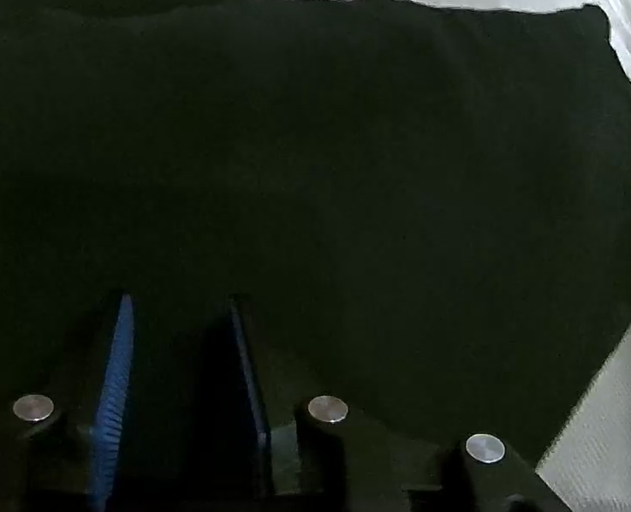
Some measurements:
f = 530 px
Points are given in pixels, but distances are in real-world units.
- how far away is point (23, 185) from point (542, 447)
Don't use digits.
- Nineteen centimetres.
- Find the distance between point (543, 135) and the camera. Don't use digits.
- Twenty-five centimetres.
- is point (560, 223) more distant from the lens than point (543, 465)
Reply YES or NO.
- YES.
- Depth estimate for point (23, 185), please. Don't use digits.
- Twelve centimetres.
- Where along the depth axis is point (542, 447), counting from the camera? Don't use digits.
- Seventeen centimetres.
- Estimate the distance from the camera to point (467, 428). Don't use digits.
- Sixteen centimetres.
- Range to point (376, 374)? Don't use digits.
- Fifteen centimetres.
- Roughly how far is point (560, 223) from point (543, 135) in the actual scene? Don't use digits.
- Five centimetres.
